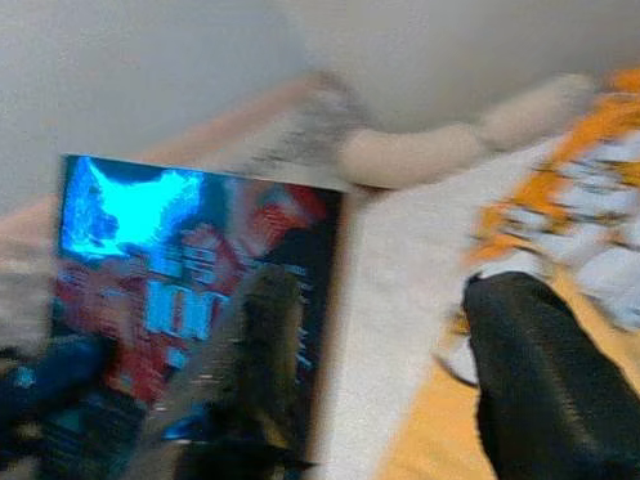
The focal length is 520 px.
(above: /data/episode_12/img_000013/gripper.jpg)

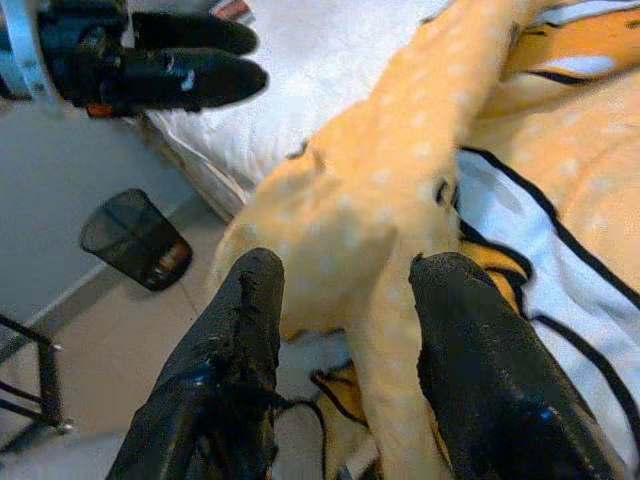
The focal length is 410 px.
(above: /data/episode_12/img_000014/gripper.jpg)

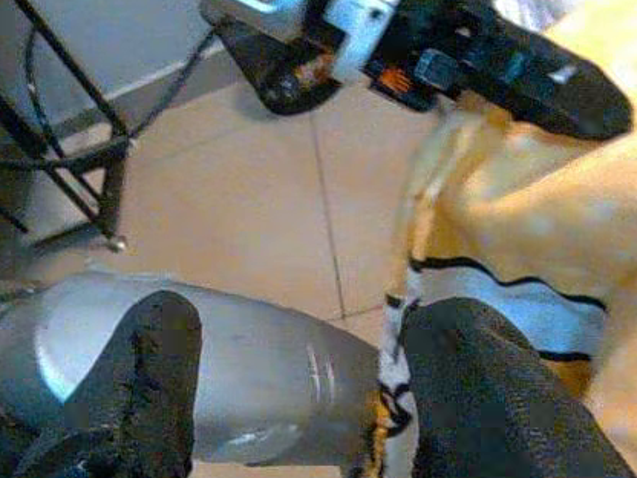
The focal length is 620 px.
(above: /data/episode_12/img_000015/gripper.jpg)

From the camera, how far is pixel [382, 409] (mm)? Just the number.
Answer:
349
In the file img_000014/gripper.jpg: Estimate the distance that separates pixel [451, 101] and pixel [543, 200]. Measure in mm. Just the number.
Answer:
79
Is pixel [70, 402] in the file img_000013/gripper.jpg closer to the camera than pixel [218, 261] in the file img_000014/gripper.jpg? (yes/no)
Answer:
Yes
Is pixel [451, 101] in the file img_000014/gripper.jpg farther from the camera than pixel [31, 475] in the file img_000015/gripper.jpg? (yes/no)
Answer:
Yes
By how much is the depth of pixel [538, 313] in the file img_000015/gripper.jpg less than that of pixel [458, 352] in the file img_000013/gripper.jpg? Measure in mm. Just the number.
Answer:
219
